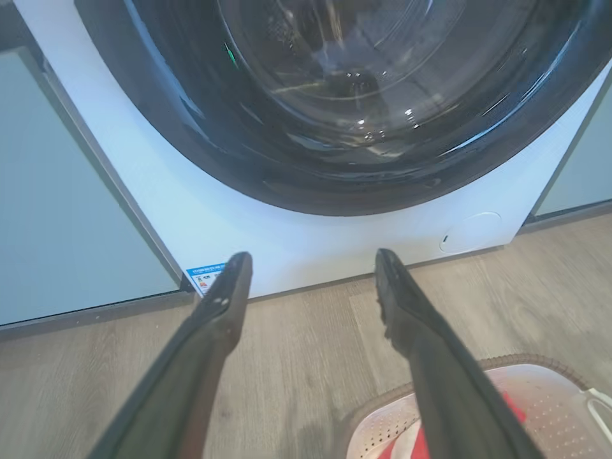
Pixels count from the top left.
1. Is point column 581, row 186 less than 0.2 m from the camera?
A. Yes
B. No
B. No
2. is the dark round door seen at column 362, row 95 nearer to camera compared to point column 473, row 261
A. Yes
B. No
A. Yes
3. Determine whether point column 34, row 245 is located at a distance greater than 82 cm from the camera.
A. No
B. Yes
A. No
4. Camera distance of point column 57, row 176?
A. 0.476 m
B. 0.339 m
B. 0.339 m
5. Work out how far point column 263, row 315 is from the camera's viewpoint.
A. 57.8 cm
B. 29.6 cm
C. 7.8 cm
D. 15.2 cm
A. 57.8 cm
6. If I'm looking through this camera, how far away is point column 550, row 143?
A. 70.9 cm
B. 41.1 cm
B. 41.1 cm
